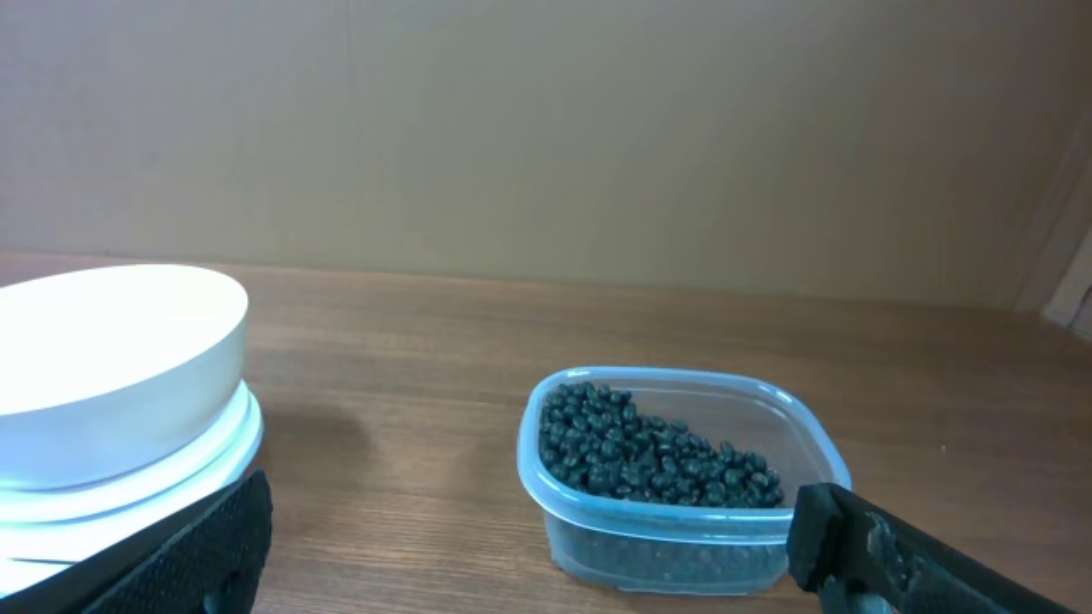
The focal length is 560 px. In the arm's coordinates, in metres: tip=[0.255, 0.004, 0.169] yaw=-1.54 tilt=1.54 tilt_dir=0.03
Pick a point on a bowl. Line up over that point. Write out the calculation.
Bowl: at (123, 335)
Going straight down, the gripper lands: below the image
Offset right in the image ≈ -0.279 m
Offset up in the image ≈ 0.252 m
Image right, in the arm's axes = (cos(yaw), sin(yaw)) = (cos(-1.54), sin(-1.54)) = (0.031, -1.000)
Image up, in the arm's axes = (-sin(yaw), cos(yaw)) = (1.000, 0.031)
Move = offset right × image right + offset up × image up = -0.279 × (0.031, -1.000) + 0.252 × (1.000, 0.031) = (0.243, 0.287) m
New position = tip + move = (0.255, 0.004) + (0.243, 0.287) = (0.498, 0.291) m
Distance to move = √(0.243² + 0.287²) = 0.376 m
Lined up before moving (within 0.02 m)? 0.376 ≥ 0.02, so no
